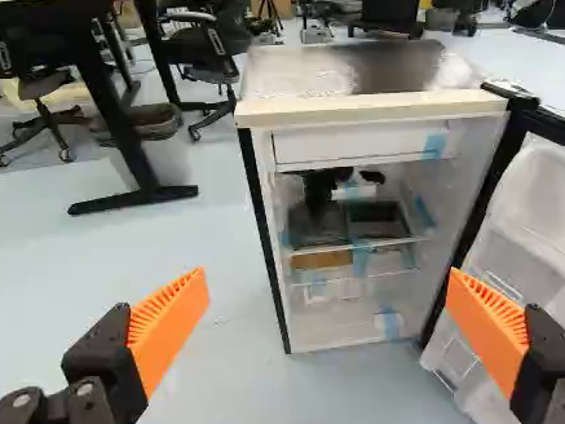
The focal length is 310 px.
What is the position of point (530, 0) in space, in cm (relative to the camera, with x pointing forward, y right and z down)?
(369.7, 343.0, -295.4)

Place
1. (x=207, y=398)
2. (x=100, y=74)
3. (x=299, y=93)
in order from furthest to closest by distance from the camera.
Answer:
(x=100, y=74) > (x=207, y=398) > (x=299, y=93)

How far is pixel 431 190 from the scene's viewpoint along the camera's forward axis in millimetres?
766

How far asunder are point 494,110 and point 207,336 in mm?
1017

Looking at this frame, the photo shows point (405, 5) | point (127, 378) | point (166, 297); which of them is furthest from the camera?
point (405, 5)

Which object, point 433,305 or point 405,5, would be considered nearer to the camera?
point 433,305

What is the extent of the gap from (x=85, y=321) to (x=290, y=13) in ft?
15.944

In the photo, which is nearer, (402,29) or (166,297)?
(166,297)

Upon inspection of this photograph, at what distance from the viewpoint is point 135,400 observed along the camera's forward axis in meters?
0.127

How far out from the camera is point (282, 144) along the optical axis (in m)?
0.563

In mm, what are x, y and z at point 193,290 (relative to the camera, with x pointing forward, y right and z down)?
(174, -46, 42)

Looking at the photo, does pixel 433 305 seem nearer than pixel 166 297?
No

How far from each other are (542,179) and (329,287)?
64.1cm

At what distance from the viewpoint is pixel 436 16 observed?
3286 millimetres

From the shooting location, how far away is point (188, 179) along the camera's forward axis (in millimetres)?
1688

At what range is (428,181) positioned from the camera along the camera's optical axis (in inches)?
30.58

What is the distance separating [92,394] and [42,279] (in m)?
1.468

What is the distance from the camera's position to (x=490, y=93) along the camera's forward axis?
18.14 inches

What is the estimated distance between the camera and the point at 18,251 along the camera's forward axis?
4.703ft

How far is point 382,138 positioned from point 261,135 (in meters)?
0.238

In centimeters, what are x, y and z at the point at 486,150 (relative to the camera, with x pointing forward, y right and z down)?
(50.5, 36.8, -11.1)

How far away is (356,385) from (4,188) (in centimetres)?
200.2

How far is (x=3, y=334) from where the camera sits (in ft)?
3.721
